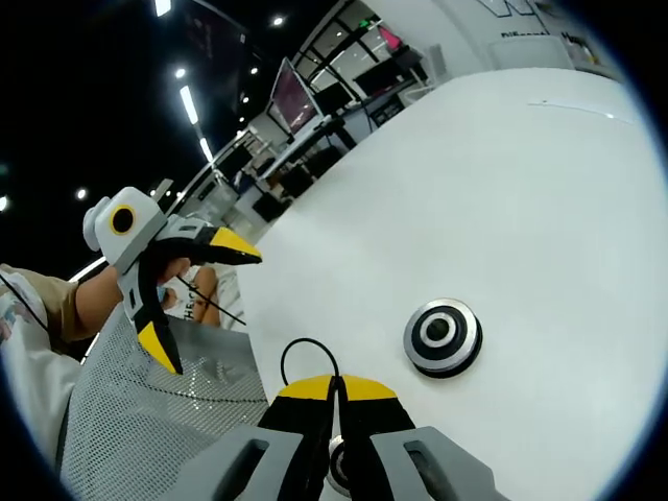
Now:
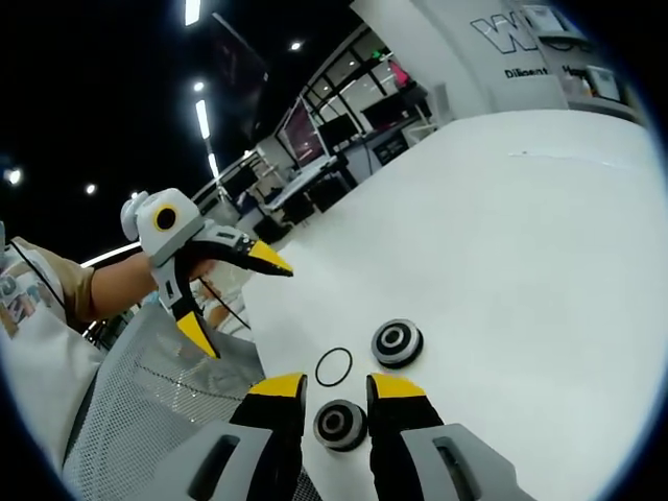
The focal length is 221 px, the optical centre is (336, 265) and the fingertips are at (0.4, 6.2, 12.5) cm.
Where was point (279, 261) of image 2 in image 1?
[244, 246]
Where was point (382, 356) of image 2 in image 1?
[422, 360]
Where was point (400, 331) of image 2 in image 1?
[449, 319]
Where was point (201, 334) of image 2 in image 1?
[160, 347]
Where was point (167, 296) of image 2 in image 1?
[130, 307]
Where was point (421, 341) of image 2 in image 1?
[479, 335]
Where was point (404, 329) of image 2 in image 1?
[455, 316]
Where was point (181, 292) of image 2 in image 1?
[142, 301]
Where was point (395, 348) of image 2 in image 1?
[443, 348]
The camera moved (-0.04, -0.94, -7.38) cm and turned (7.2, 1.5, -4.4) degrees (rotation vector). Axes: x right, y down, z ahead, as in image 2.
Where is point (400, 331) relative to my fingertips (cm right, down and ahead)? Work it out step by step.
In image 1: (449, 319)
Lens distortion: too large to triangulate
Depth ~ 17.0 cm
Right of the camera ~ 5.2 cm
Down from the camera ~ 5.4 cm
Offset = (right, down, depth) - fingertips = (5.2, 5.4, 17.0) - (0.4, 6.2, 12.5) = (4.8, -0.8, 4.5) cm
If I closed now, would that point be between the fingertips? no
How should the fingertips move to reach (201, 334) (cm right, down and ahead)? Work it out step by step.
In image 1: (160, 347)
Lens distortion: too large to triangulate
Depth ~ 14.9 cm
Right of the camera ~ -10.9 cm
Down from the camera ~ 5.6 cm
Offset = (right, down, depth) - fingertips = (-10.9, 5.6, 14.9) - (0.4, 6.2, 12.5) = (-11.3, -0.6, 2.4) cm
If I closed now, would that point be between the fingertips? no
